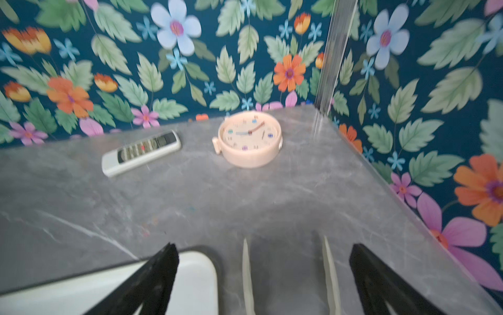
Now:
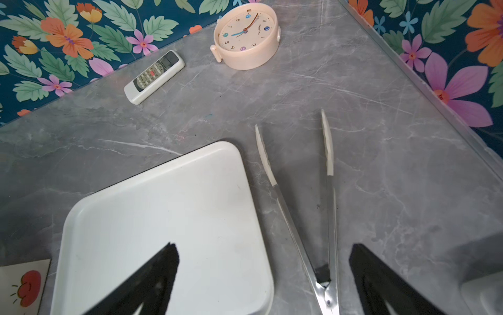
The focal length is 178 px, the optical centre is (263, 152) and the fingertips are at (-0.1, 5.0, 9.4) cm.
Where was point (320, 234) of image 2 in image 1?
out of view
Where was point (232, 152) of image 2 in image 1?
[206, 271]
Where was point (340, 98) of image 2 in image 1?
[341, 223]
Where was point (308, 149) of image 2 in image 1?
[305, 286]
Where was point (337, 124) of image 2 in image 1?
[339, 256]
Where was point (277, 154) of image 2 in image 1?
[265, 286]
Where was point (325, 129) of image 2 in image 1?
[328, 262]
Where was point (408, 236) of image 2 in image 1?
out of view
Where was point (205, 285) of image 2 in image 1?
out of view
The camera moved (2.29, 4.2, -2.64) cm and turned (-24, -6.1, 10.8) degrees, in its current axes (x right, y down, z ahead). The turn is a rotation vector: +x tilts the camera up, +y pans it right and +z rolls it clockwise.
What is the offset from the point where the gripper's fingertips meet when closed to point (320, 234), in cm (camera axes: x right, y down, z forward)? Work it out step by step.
Same point in image 1: out of view, so can't triangulate
Estimated depth: about 21.8 cm
Right of the camera: about 7.0 cm
Down from the camera: about 9.4 cm
Offset = (right, down, depth) - fingertips = (7.0, 9.4, 21.8) - (-0.1, 5.0, 9.4) = (7.1, 4.4, 12.4) cm
Would closing now pinch that exact spot? no
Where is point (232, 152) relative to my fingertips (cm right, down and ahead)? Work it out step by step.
Same point in image 1: (206, 271)
Lens distortion: small, but non-square pixels can throw off triangulation
Estimated depth: about 27.5 cm
Right of the camera = (x - centre x) * depth / focal length = (232 - 263) * 27.5 / 178 = -4.8 cm
Down from the camera = (y - centre y) * depth / focal length = (152 - 152) * 27.5 / 178 = 0.0 cm
Offset = (right, down, depth) - fingertips = (-4.8, 0.0, 27.5) - (-0.1, 5.0, 9.4) = (-4.7, -5.0, 18.1) cm
Would closing now pinch that exact spot? no
